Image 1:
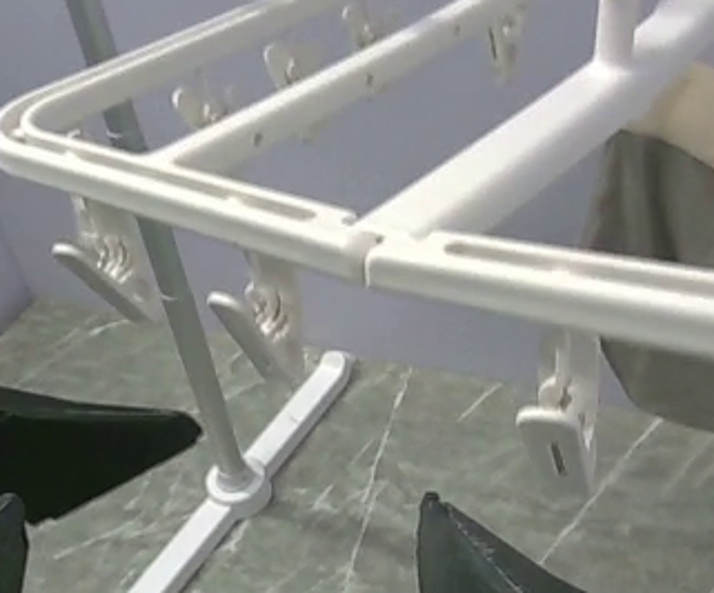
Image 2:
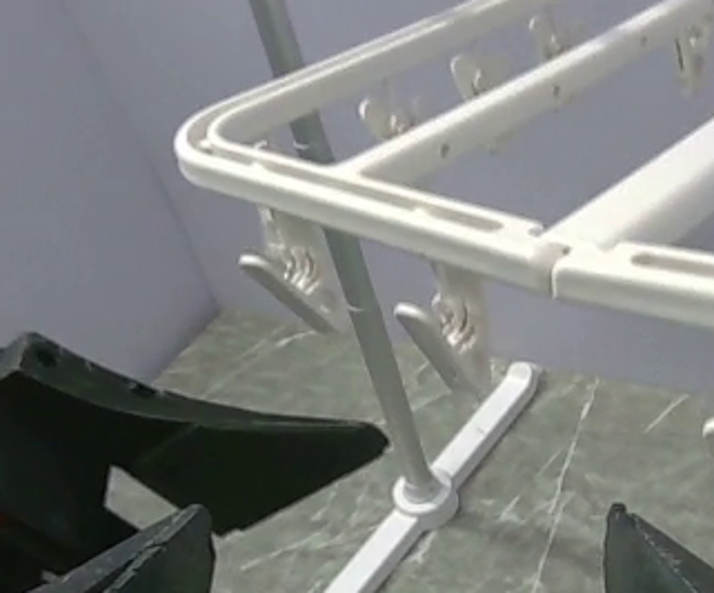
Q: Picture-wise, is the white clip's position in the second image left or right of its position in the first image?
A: right
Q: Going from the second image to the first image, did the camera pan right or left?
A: right
